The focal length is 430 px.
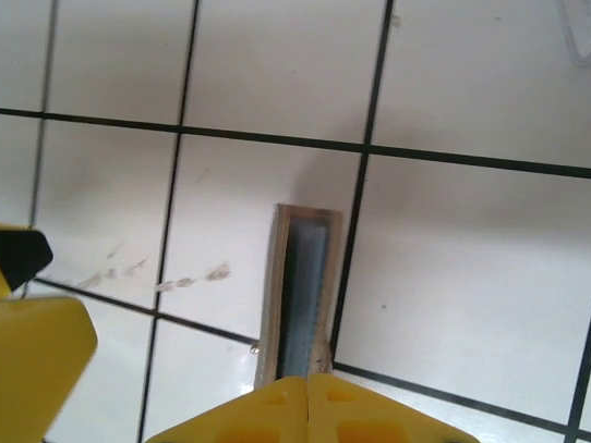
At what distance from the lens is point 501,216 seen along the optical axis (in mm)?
173

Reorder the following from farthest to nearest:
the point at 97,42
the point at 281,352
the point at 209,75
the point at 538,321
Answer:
1. the point at 97,42
2. the point at 209,75
3. the point at 281,352
4. the point at 538,321

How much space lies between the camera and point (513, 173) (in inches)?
6.76

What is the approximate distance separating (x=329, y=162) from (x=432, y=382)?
10.7 centimetres

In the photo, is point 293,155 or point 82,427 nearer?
point 293,155

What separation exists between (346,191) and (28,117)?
0.679 ft

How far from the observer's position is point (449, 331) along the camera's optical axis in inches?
7.05

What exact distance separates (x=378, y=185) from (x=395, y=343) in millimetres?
70

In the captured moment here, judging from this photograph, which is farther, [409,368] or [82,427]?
[82,427]

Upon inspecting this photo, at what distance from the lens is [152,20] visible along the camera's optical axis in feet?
0.769

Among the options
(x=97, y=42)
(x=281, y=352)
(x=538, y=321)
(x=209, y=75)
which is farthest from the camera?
(x=97, y=42)

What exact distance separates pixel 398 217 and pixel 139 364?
16.3 cm

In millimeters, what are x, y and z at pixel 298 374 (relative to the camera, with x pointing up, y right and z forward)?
(-71, 1, 195)

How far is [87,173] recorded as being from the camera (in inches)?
9.83

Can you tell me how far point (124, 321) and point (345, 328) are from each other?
127 millimetres

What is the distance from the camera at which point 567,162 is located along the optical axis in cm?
16.5

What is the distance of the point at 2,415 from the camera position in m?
0.079

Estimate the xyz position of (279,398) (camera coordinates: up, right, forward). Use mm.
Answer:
(-33, -3, 78)

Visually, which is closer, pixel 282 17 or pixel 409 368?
pixel 409 368

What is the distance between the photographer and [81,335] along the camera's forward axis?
10.2 cm

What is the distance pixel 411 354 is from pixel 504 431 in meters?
0.047

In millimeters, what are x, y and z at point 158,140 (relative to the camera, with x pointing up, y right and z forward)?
(43, -73, 232)

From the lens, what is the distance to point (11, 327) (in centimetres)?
8.4
